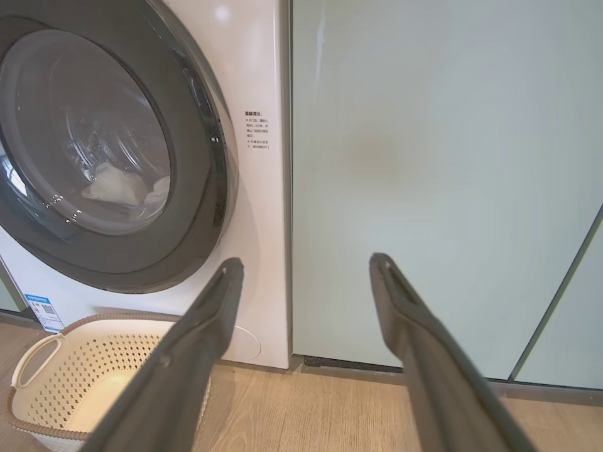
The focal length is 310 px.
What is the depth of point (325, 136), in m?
0.391
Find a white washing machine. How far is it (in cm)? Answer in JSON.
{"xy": [103, 101], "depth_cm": 42.8}
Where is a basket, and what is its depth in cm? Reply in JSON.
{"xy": [58, 403], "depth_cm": 54.2}
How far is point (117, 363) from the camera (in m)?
0.642
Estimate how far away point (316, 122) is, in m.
0.383
